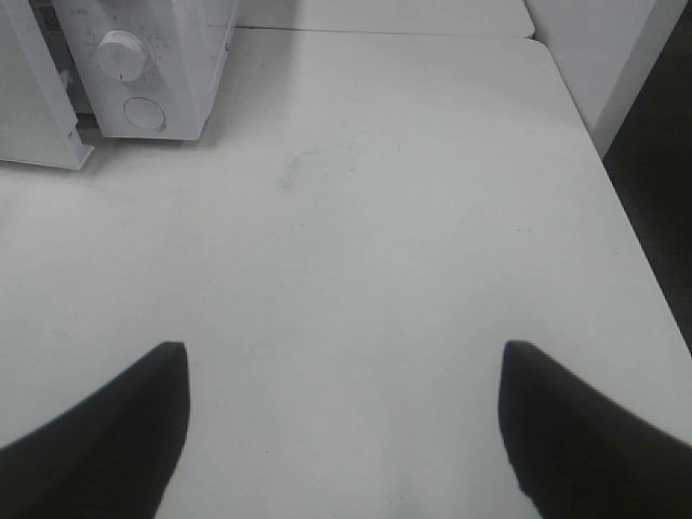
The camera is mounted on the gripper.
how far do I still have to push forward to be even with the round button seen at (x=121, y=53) 35.6cm
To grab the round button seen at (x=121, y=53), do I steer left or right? left
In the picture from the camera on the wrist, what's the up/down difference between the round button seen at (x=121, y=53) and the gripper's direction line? up 5.5cm
